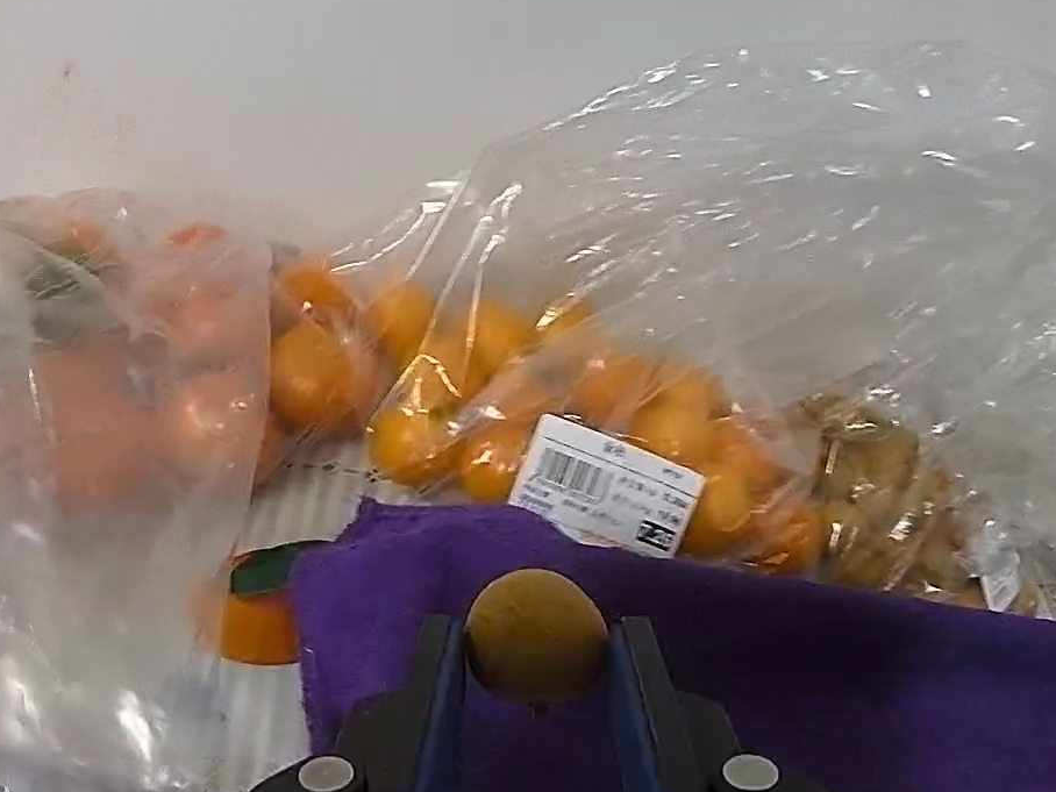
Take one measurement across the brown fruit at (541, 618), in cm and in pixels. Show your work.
Actual size ≈ 2.3 cm
Endpoints: (514, 701), (557, 573)
Size in pixels = √((557 - 514)² + (701 - 573)²) = 135 px
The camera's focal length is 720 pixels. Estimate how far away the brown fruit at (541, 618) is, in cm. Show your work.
Depth = focal length · actual size / size in pixels = 720 · 2.3 / 135 = 12.3 cm
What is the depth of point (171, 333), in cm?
19.2
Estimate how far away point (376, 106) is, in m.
0.238
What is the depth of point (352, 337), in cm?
24.0
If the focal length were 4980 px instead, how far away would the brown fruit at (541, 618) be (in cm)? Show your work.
Depth = focal length · actual size / size in pixels = 4980 · 2.3 / 135 = 84.8 cm
